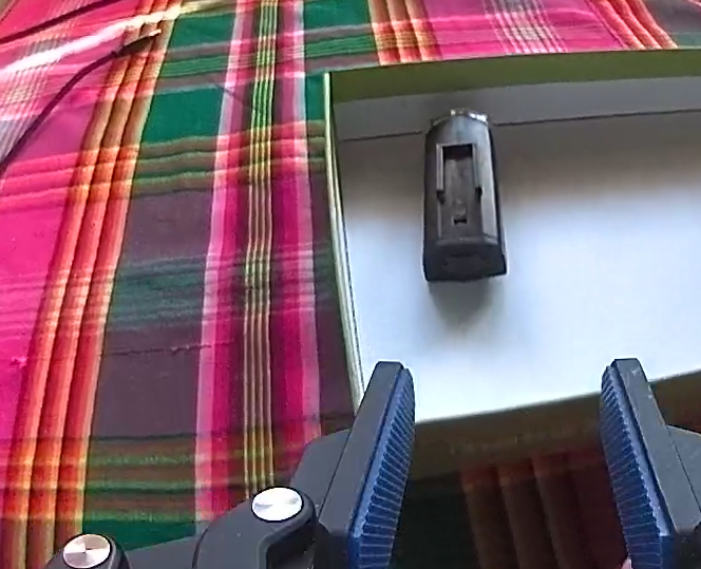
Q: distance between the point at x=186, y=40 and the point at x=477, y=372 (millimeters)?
about 241 millimeters
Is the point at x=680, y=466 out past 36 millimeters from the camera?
yes
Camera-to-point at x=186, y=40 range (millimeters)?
about 325 millimeters
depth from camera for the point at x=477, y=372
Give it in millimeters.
about 189 millimeters
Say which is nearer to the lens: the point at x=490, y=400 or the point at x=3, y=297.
the point at x=490, y=400
